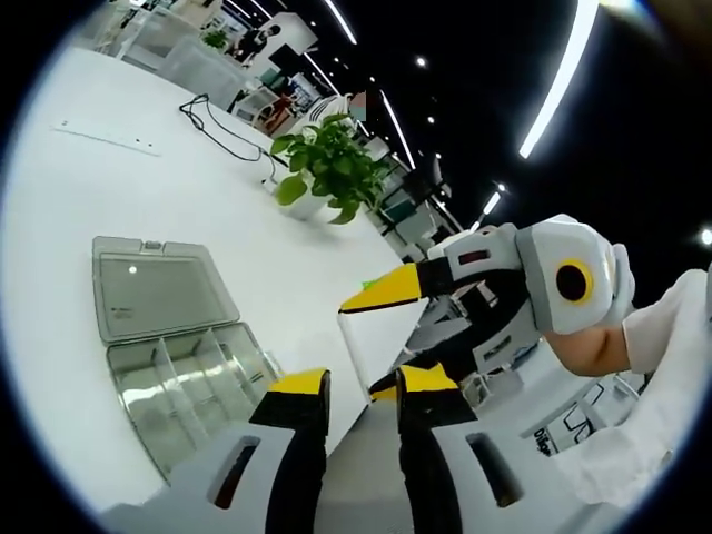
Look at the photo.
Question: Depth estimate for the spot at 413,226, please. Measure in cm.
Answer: 556.2 centimetres

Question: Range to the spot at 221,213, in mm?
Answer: 375 millimetres

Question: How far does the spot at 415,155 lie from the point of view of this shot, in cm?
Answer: 514.7 centimetres

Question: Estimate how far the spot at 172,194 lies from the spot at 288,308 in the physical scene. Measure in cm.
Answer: 28.3 centimetres

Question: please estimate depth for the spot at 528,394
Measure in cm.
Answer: 151.1 centimetres

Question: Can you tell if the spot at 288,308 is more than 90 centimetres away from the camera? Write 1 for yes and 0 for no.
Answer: 0

